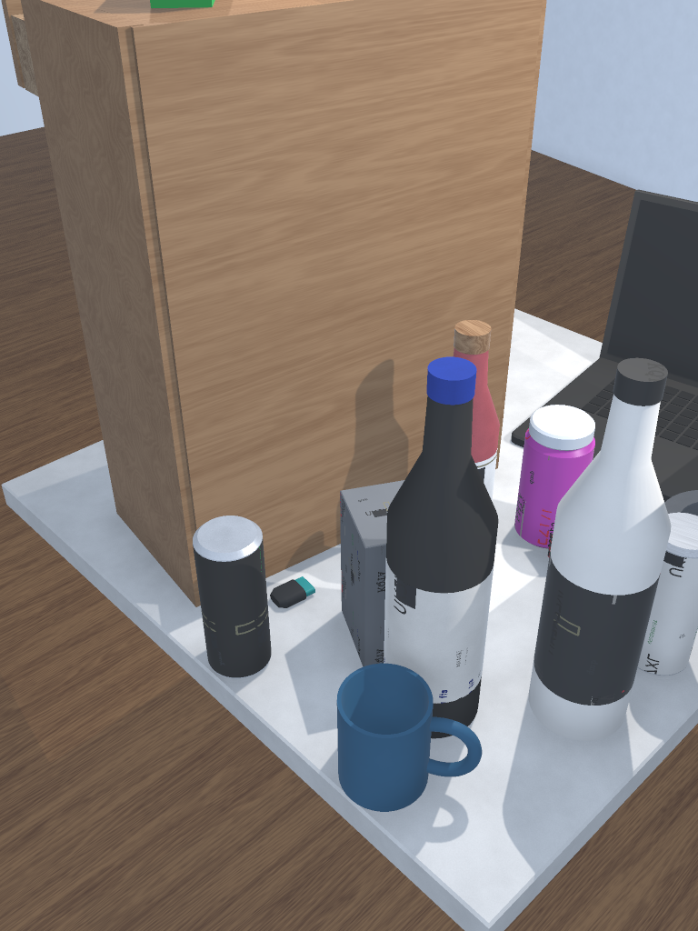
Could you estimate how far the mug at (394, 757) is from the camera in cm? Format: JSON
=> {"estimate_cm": 62.9}
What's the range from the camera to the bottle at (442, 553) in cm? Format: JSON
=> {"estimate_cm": 60.9}
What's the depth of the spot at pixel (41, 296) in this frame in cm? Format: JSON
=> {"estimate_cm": 331.8}
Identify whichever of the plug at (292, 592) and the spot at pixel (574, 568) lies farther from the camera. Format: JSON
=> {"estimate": "plug at (292, 592)"}
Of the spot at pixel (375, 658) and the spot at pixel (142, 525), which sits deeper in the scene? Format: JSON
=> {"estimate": "spot at pixel (142, 525)"}
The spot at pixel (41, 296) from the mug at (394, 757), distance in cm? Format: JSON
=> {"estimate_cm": 302.1}
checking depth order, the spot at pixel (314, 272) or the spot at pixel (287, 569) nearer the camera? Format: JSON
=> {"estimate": "spot at pixel (314, 272)"}
